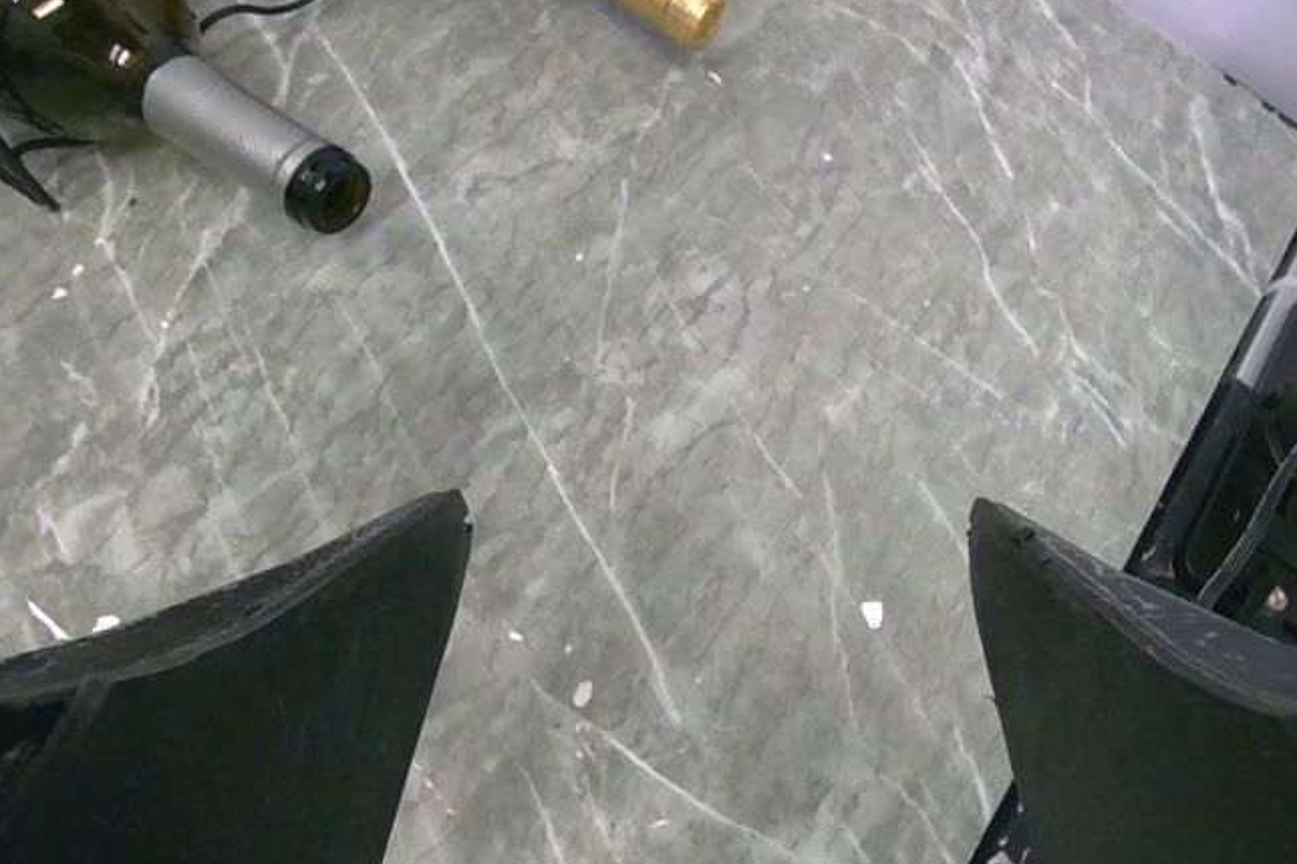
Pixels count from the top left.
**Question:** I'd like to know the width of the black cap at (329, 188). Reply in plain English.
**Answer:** The physical width of the black cap at (329, 188) comes out to 1.1 inches.

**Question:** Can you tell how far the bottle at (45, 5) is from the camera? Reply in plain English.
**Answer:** The bottle at (45, 5) sits 10.6 inches from the camera.

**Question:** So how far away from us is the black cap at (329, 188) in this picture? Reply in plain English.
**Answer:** The z-distance from the camera to the black cap at (329, 188) is 10.8 inches.

